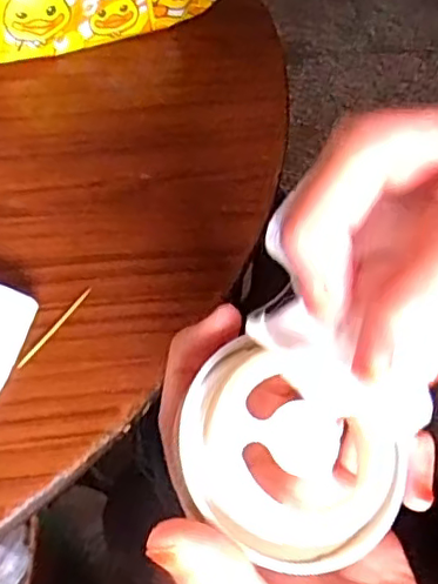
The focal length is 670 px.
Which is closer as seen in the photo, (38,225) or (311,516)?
(311,516)

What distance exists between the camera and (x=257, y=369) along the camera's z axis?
193 millimetres

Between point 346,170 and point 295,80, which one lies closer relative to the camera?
point 346,170

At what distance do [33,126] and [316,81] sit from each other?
133.3 cm

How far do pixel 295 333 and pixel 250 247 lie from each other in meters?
0.22

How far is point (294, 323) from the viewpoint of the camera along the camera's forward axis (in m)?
0.19

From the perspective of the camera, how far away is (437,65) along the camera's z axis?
169.5 cm

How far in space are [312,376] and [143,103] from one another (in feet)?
1.09

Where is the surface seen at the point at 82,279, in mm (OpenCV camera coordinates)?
(-78, -8, 380)

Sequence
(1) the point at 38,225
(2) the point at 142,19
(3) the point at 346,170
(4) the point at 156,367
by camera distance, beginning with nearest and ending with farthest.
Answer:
(3) the point at 346,170 < (4) the point at 156,367 < (1) the point at 38,225 < (2) the point at 142,19

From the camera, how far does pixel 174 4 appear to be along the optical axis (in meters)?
0.50

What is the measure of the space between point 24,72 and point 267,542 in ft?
1.32

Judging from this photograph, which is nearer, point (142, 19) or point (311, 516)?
point (311, 516)

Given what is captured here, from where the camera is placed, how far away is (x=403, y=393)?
0.17 meters

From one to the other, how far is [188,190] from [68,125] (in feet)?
0.34

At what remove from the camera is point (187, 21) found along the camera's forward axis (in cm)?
51.9

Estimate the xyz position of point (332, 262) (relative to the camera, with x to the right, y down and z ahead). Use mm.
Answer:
(30, -8, 177)

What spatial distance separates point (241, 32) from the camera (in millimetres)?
527

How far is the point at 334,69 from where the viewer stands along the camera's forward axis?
1682 mm

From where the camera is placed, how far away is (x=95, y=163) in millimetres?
434

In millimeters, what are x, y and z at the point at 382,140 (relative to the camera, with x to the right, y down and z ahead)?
(42, -40, 175)

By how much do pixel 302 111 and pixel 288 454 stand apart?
1.51 m

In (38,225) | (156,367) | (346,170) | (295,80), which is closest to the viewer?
(346,170)
